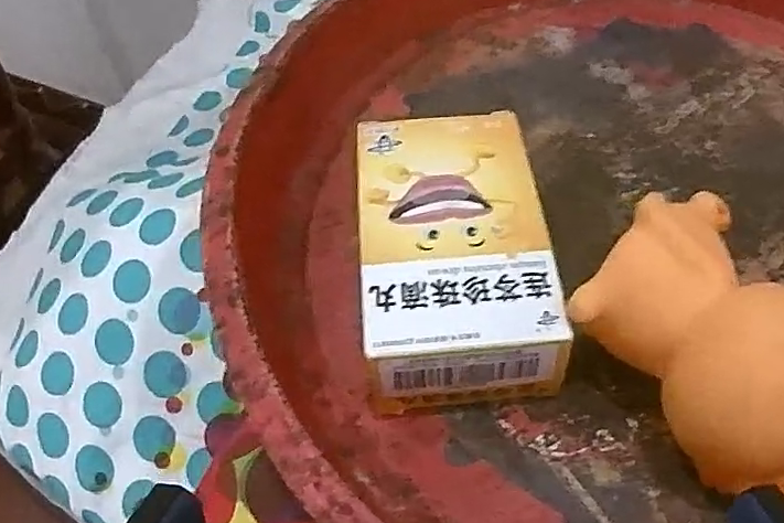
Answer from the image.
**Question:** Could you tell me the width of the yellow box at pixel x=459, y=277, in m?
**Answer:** 0.050 m

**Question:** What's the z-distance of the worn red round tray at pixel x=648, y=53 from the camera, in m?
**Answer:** 0.282 m

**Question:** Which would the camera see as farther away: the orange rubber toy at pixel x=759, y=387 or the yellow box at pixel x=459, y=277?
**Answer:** The yellow box

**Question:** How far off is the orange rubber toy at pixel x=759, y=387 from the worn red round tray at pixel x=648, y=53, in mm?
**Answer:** 194 mm

